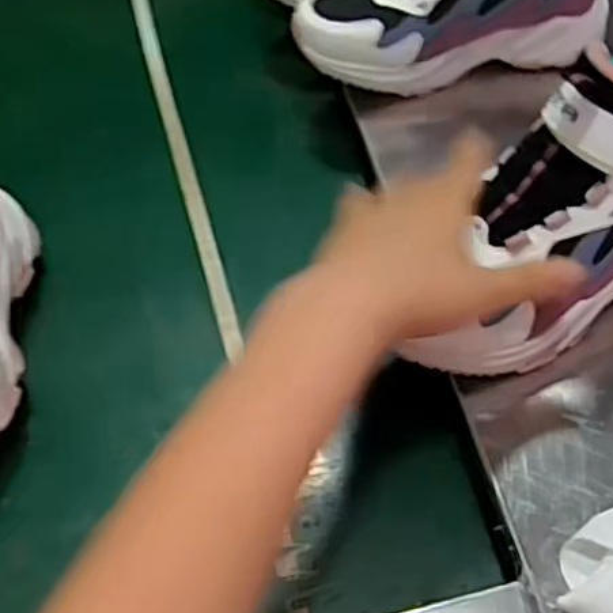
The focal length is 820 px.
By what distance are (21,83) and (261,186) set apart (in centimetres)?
51.5

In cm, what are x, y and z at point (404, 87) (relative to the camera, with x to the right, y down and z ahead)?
(7.5, -16.0, 60.7)

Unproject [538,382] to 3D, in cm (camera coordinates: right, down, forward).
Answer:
(13.1, 4.3, 44.5)

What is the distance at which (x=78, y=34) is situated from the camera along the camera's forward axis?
1.01 metres

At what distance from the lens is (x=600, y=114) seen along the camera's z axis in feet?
1.26

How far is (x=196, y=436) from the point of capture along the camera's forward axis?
312 mm

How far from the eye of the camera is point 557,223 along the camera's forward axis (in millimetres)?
416

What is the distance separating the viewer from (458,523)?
0.44 metres

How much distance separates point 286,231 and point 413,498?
0.712ft

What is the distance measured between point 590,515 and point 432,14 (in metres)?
0.36

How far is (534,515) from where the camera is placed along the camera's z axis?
391mm

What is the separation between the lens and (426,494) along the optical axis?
0.45m

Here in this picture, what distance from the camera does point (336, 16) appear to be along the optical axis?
1.924ft

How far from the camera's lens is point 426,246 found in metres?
0.41

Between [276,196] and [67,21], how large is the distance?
520 millimetres

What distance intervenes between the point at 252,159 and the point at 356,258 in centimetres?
25.5

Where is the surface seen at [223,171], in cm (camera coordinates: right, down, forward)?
(-5.5, -9.7, 62.3)
